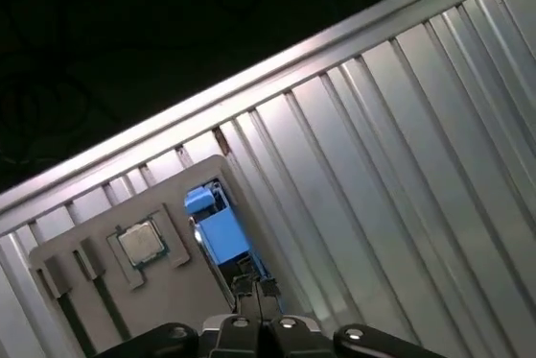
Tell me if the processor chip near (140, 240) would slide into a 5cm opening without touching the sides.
yes
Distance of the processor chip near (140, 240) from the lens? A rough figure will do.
The processor chip near (140, 240) sits about 14in away.
